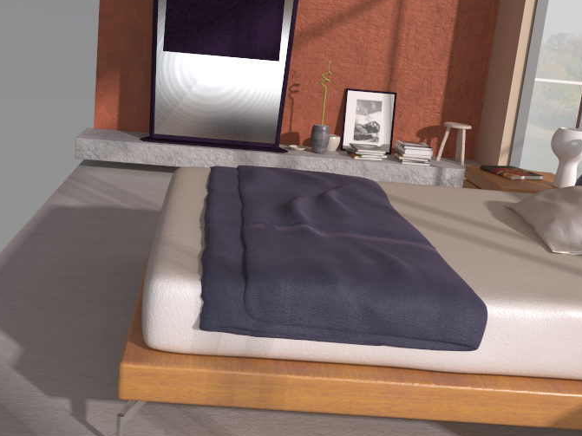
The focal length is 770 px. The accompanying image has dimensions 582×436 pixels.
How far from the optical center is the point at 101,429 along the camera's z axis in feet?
8.27

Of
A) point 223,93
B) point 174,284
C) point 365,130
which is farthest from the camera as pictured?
point 365,130

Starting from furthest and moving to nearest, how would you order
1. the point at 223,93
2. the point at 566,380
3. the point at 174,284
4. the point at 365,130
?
1. the point at 365,130
2. the point at 223,93
3. the point at 566,380
4. the point at 174,284

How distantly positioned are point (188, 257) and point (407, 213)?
1286 millimetres

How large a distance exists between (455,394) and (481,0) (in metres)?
5.16

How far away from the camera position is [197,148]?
20.8ft

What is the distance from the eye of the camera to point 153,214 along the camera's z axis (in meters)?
5.19

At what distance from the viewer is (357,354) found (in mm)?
2464

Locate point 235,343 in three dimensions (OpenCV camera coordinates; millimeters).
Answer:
(-174, 393, 2409)

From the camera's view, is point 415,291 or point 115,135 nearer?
point 415,291

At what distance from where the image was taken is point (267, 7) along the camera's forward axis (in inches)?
247

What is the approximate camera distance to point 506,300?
2505 mm

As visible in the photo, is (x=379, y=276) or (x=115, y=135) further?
(x=115, y=135)

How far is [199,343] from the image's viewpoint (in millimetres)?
2400

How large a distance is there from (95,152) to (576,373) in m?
4.62

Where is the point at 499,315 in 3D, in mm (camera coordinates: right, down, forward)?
(652, 305, 2480)

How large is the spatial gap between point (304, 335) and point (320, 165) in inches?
164

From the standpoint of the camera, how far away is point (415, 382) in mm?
2441

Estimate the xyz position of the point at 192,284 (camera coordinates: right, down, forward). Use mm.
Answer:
(-306, 206, 2366)

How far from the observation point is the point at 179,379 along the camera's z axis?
7.73 ft

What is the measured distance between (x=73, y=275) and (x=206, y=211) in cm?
116

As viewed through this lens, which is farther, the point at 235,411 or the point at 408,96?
the point at 408,96

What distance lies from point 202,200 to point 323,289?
1.12 metres
